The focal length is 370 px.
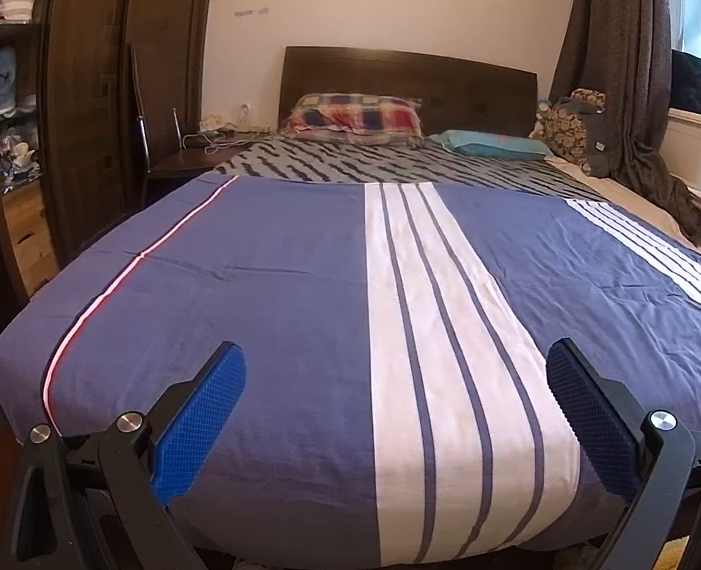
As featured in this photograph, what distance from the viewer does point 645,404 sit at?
30.4cm

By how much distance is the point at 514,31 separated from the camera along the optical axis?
5.340ft

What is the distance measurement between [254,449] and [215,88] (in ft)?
7.30

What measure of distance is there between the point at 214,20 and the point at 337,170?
4.988 feet

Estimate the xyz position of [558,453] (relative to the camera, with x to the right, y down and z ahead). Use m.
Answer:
(0.192, 0.171, 0.291)

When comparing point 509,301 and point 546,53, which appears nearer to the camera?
point 509,301

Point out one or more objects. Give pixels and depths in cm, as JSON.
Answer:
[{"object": "bed", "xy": [290, 309], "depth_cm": 48.3}]

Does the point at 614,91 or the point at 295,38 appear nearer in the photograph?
the point at 614,91

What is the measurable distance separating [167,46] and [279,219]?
152.7 cm

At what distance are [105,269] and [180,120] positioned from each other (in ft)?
5.53

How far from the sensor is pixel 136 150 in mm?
1415

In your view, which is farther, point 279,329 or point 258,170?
point 258,170

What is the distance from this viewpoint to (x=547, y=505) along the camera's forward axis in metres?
0.29

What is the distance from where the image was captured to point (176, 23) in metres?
1.47

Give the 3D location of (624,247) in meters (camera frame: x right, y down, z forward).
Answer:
(0.656, -0.072, 0.714)

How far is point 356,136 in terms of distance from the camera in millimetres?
1593

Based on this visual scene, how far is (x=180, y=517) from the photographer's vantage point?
11.64 inches

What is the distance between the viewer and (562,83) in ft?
5.52
